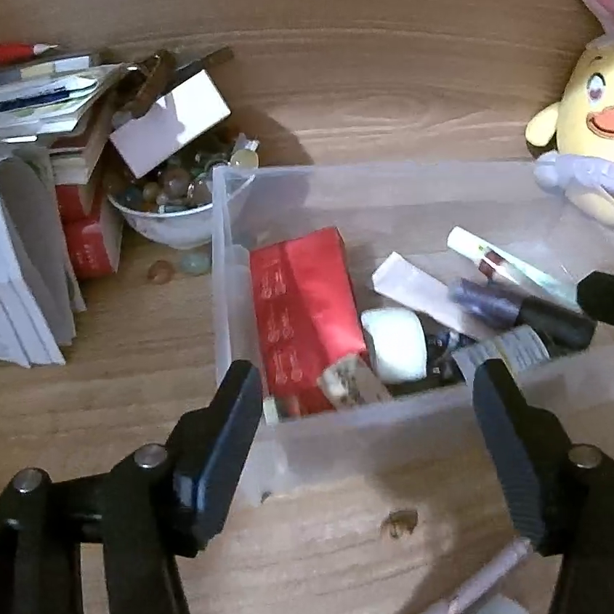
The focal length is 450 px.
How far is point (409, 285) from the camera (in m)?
0.277
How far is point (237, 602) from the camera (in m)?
0.141
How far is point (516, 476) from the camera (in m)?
0.078
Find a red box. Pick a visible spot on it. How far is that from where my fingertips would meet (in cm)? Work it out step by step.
Where the fingertips would meet: pixel (367, 372), depth: about 13.1 cm
Red box: pixel (302, 293), depth: about 24.2 cm
Ahead = object depth - fingertip depth = 24.2 - 13.1 = 11.1 cm
Right of the fingertips: about -3.6 cm
Down from the fingertips: about -1.4 cm
Total distance = sqrt(ahead^2 + right^2 + down^2) = sqrt(11.1^2 + (-3.6)^2 + (-1.4)^2) = 11.8 cm
